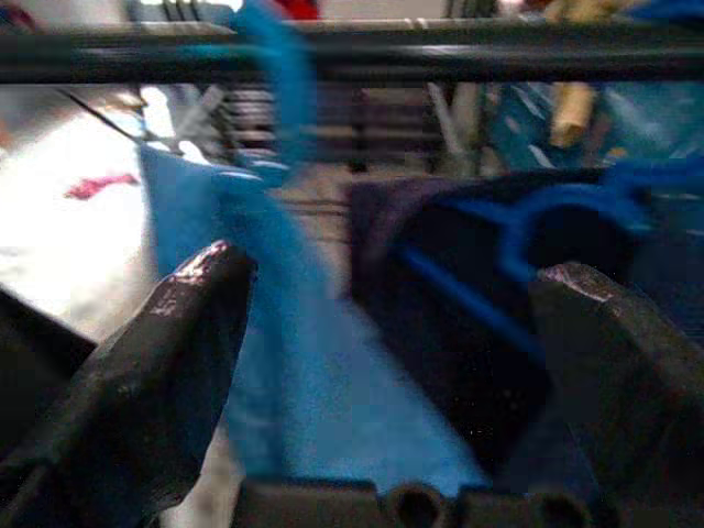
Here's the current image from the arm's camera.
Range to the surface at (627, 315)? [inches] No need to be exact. Its depth is about 3 in.
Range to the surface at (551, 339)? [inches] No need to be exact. Its depth is about 4 in.
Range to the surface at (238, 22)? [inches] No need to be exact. Its depth is about 6 in.
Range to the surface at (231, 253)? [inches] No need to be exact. Its depth is about 4 in.
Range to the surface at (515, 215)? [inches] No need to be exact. Its depth is about 9 in.
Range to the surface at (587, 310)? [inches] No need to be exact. Its depth is about 3 in.
